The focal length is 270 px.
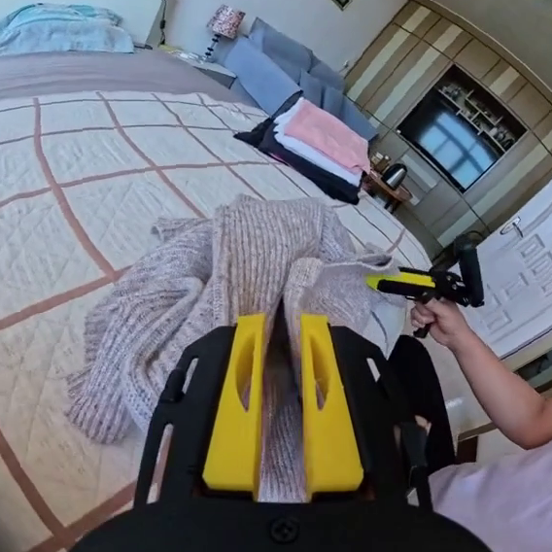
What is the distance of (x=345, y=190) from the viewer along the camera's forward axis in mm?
859

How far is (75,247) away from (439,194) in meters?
4.338

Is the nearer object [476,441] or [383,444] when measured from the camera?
[383,444]

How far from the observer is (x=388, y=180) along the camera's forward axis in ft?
8.144

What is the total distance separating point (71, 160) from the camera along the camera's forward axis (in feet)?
1.281

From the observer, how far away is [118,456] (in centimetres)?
17.9

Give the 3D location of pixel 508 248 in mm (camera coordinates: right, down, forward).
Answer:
(1925, -314, 1785)

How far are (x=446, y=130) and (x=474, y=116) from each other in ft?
1.953

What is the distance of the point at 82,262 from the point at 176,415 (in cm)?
30.7

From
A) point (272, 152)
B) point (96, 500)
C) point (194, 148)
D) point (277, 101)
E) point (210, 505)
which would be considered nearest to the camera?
point (210, 505)

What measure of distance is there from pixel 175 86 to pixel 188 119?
0.400 m

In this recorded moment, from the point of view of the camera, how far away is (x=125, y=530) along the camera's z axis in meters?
0.035

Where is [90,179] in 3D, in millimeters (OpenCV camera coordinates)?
(-305, -173, 384)

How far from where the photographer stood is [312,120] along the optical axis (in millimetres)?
857

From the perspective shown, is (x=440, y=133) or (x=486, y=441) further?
(x=440, y=133)

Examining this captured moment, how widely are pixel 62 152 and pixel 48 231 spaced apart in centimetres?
22.9

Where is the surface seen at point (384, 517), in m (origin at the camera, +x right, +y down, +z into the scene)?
(0.024, 0.050, 0.040)

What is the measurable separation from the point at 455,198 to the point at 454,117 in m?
1.276

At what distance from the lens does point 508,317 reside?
6.081ft

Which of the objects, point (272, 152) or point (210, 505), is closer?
point (210, 505)

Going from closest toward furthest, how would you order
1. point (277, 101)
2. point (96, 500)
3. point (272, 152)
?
point (96, 500)
point (272, 152)
point (277, 101)

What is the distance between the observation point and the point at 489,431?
1.260 meters

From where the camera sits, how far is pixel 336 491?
5.3 cm
